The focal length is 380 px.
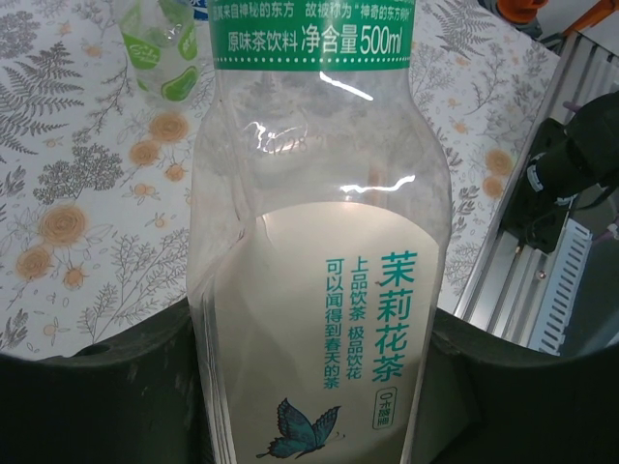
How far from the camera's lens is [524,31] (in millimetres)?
625

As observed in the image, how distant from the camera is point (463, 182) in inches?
18.46

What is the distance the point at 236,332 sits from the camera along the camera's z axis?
74mm

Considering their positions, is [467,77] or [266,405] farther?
[467,77]

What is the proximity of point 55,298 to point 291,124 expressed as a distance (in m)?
0.357

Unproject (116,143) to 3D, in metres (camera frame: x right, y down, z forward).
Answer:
(-0.200, -0.094, 0.398)

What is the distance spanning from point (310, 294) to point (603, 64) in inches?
30.30

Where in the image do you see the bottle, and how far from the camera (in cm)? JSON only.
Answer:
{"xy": [319, 243], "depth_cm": 6.4}

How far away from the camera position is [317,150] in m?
0.068

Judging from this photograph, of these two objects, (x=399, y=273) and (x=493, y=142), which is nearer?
(x=399, y=273)

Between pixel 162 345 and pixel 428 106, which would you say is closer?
pixel 162 345

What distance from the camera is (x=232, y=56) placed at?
2.70 inches

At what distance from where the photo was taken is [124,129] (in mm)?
405

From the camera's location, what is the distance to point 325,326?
0.071m

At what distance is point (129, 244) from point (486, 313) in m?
0.382

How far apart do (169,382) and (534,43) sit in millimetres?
719

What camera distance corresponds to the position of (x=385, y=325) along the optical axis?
73 mm

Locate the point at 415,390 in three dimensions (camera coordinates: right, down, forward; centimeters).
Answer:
(2.5, 3.5, 8.5)
